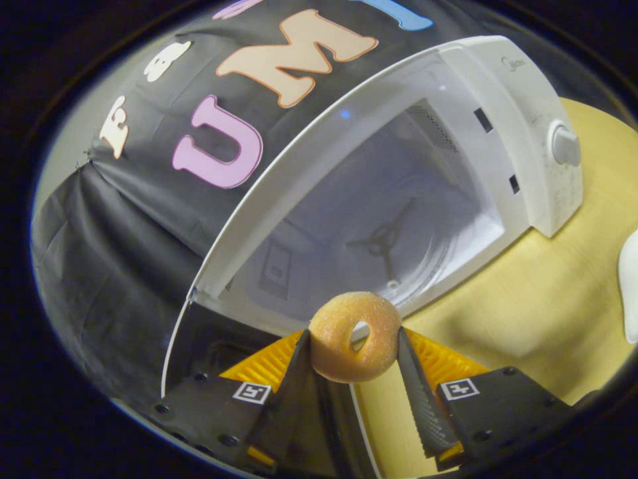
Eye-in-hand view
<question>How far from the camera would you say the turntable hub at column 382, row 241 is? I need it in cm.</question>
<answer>32.7</answer>
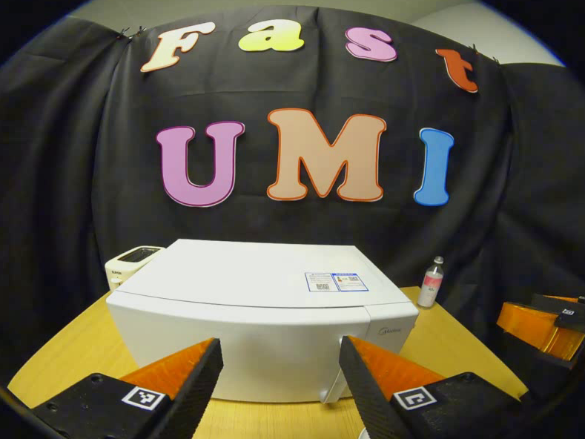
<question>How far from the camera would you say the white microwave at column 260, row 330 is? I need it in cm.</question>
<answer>21.9</answer>
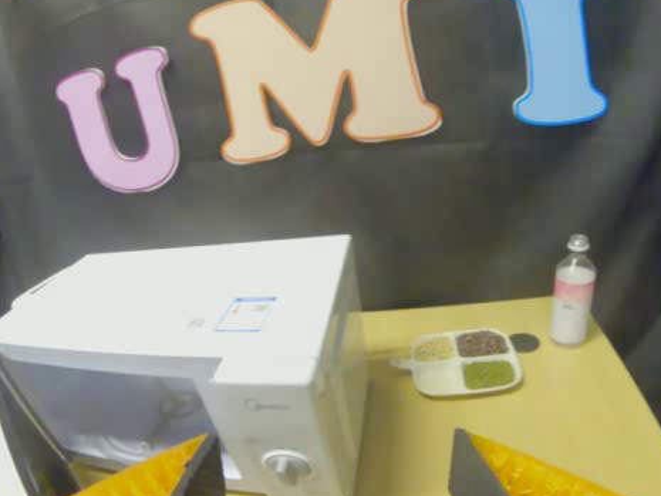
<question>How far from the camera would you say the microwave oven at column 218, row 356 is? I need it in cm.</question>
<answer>35.6</answer>
